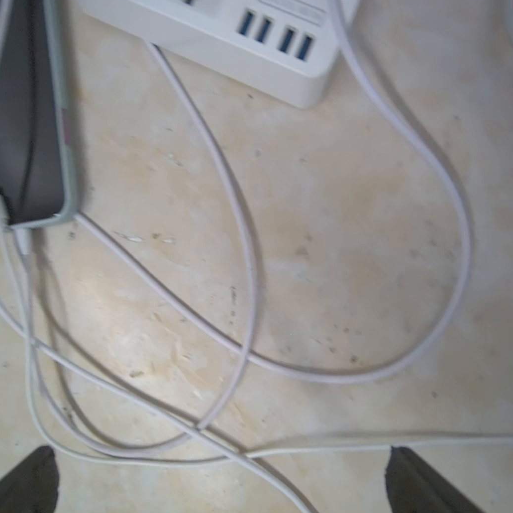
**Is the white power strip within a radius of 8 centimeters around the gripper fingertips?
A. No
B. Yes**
A.

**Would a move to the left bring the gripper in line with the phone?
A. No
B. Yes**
B.

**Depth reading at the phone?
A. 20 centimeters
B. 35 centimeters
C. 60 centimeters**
A.

